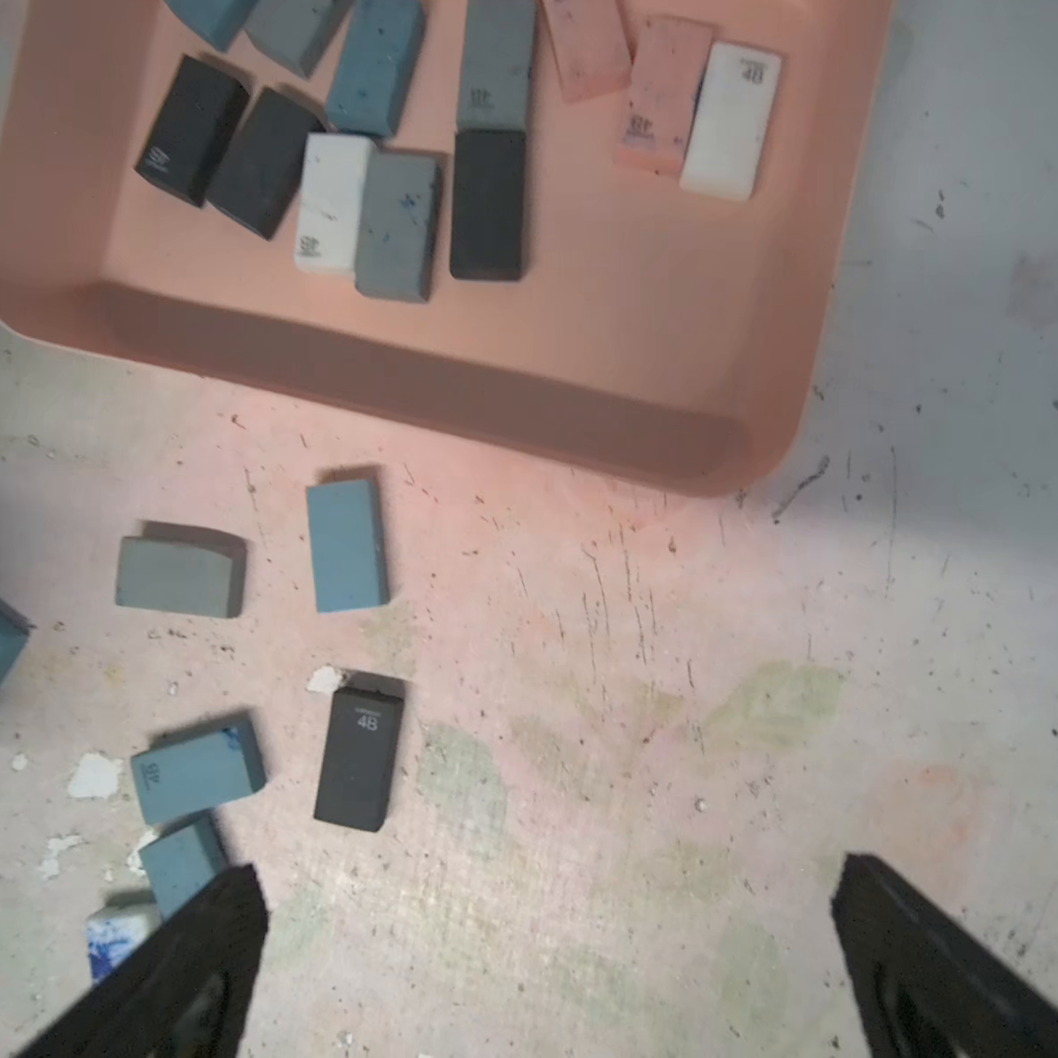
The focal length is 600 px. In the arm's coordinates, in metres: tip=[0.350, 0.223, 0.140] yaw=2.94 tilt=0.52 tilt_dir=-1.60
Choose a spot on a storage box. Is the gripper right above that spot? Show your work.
Storage box: pixel (413, 380)
Where the gripper would land: (567, 708)
Gap right in the image ≈ -0.059 m
Gap up in the image ≈ 0.114 m
Image right, in the arm's axes = (cos(yaw), sin(yaw)) = (cos(2.94), sin(2.94)) = (-0.980, 0.200)
Image up, in the arm's axes = (-sin(yaw), cos(yaw)) = (-0.200, -0.980)
Move = gap right × image right + gap up × image up = -0.059 × (-0.980, 0.200) + 0.114 × (-0.200, -0.980) = (0.035, -0.124) m
New position = tip + move = (0.350, 0.223) + (0.035, -0.124) = (0.385, 0.099) m
Distance to move = √(0.035² + (-0.124)²) = 0.129 m
Lined up (within 0.02 m)? 0.129 ≥ 0.02, so no
